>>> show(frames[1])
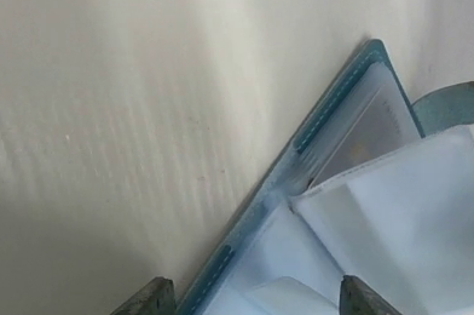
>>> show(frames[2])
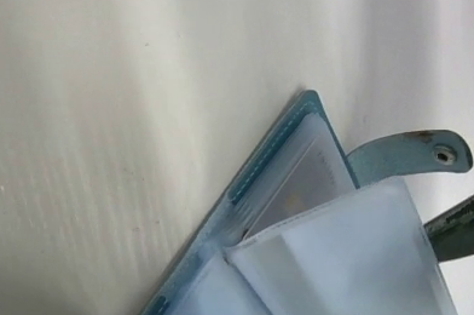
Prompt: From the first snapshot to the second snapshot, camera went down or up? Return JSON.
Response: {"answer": "up"}

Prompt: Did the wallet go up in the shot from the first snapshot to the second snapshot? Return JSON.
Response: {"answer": "no"}

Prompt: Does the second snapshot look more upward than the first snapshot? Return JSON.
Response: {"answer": "yes"}

